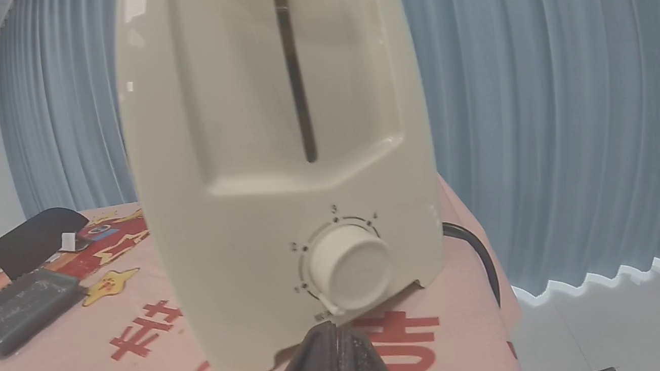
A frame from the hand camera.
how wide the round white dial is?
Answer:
2.9 centimetres.
